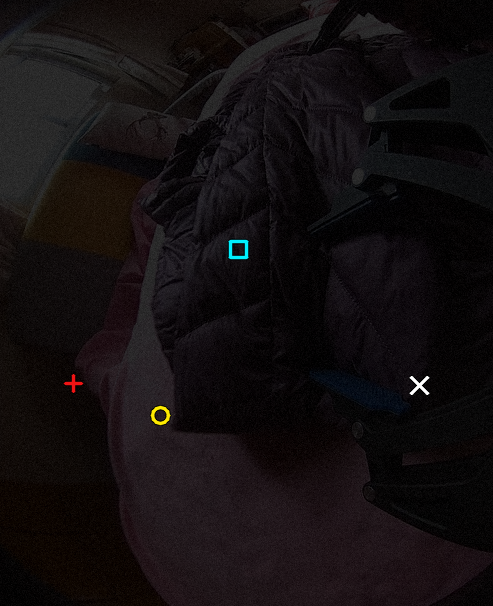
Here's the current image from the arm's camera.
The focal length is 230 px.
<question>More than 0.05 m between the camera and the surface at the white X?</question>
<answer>yes</answer>
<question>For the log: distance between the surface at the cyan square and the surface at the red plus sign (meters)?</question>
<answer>1.153</answer>
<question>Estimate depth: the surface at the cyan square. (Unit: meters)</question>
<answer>0.124</answer>
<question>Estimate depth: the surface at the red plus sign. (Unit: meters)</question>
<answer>0.810</answer>
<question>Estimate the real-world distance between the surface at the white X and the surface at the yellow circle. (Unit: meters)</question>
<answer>0.249</answer>
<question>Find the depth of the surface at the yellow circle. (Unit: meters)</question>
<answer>0.227</answer>
